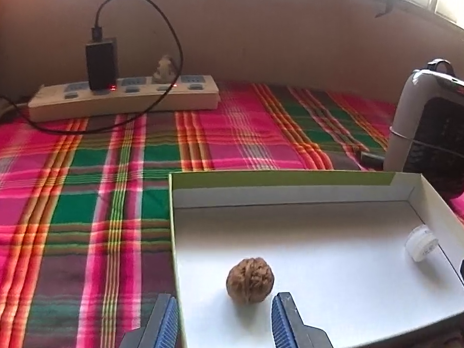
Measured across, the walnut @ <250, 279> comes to 3 centimeters.
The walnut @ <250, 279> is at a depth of 18 centimeters.
